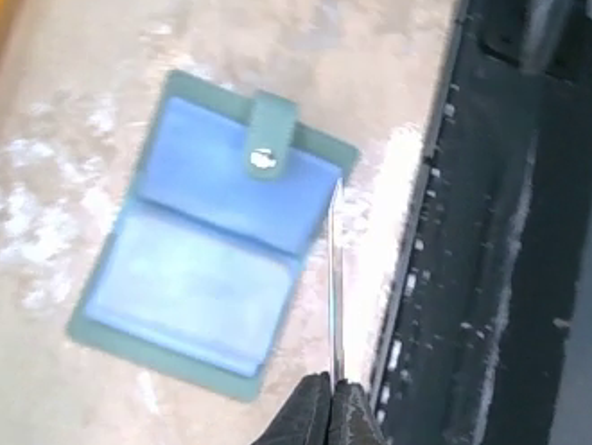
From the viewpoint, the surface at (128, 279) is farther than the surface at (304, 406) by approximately 0.251 m.
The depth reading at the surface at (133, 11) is 0.414 m.
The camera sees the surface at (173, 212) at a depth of 0.382 m.
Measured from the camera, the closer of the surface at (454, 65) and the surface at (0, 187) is the surface at (0, 187).
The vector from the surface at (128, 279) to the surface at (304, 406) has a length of 0.266 m.
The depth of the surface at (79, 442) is 0.363 m.
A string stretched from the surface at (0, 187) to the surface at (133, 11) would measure 0.122 m.
